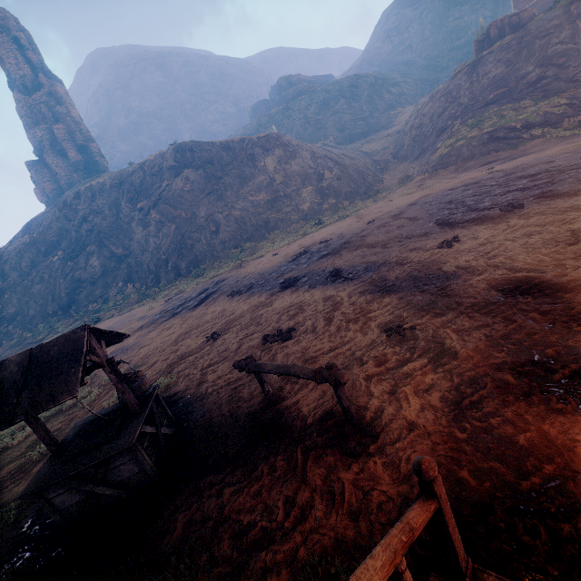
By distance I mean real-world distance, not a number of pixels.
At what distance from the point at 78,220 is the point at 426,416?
41.6 metres

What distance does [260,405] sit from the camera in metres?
4.73

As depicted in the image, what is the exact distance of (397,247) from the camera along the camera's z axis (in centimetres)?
971

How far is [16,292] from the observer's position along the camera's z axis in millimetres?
29688

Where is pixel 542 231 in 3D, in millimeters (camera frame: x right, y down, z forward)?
(5620, -1306, 6480)

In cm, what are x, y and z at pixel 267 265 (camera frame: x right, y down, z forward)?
(-125, -135, 1571)

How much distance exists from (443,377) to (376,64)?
297 feet

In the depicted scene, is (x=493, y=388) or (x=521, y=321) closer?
(x=493, y=388)

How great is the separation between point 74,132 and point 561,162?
60354 mm

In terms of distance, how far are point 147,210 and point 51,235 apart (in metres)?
14.3

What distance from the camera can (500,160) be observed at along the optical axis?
1750 centimetres

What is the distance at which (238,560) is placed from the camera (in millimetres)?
2715

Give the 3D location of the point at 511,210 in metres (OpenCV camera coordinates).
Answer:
(6.52, -2.37, 8.56)

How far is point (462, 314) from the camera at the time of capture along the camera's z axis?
490cm

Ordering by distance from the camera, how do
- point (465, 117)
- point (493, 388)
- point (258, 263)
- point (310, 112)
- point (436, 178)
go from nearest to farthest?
point (493, 388)
point (258, 263)
point (436, 178)
point (465, 117)
point (310, 112)

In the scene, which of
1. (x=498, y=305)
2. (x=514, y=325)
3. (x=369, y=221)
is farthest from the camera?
(x=369, y=221)

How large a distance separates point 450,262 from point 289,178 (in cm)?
2297

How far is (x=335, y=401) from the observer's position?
4145mm

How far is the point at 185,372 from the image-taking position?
707 centimetres

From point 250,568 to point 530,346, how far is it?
4014 millimetres

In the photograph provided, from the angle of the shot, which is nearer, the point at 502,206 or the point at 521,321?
the point at 521,321

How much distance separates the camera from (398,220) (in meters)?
13.4
